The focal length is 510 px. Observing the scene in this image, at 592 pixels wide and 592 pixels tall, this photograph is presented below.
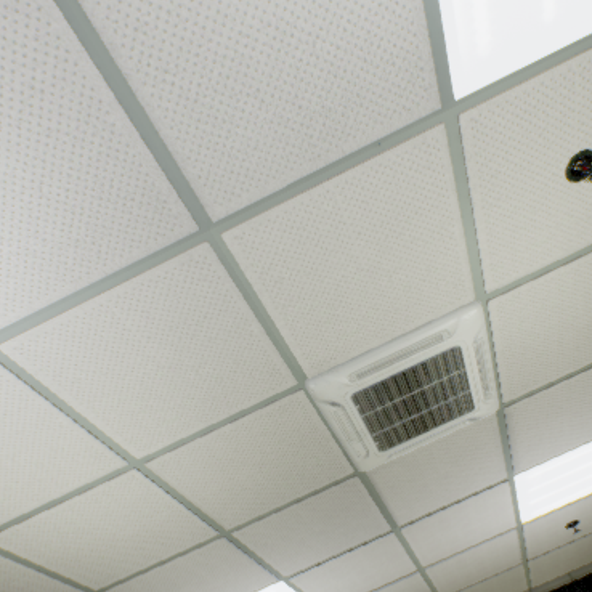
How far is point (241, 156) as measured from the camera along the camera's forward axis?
1.90 meters

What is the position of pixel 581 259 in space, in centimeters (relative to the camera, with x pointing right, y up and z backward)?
(146, 17, -259)

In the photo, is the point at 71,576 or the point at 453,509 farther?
the point at 453,509

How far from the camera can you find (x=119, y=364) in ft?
7.53

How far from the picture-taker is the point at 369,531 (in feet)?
12.4

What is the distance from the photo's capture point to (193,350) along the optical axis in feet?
7.69

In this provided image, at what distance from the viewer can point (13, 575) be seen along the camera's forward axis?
3009 millimetres

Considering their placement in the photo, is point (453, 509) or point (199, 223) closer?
point (199, 223)

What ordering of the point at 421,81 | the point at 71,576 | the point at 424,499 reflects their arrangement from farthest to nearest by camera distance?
the point at 424,499, the point at 71,576, the point at 421,81

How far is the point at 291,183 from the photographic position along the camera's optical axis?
6.62 feet

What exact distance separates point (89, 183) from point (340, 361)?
1.40 meters

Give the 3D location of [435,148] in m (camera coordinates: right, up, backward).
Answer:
(0.55, 0.55, -2.06)

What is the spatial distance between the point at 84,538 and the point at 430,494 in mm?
2390

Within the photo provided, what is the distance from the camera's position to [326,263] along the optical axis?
2.24 metres

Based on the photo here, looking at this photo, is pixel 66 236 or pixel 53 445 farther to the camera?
pixel 53 445

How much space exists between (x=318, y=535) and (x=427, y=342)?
1.91 meters

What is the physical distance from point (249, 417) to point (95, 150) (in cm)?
150

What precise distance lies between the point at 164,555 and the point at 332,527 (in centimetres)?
120

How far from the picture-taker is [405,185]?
2.12 metres

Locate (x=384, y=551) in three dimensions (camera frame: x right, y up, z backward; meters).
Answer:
(0.75, -2.16, -4.04)

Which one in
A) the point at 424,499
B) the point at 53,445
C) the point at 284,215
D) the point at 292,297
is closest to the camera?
the point at 284,215

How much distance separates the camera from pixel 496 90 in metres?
2.00

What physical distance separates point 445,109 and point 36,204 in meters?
1.49
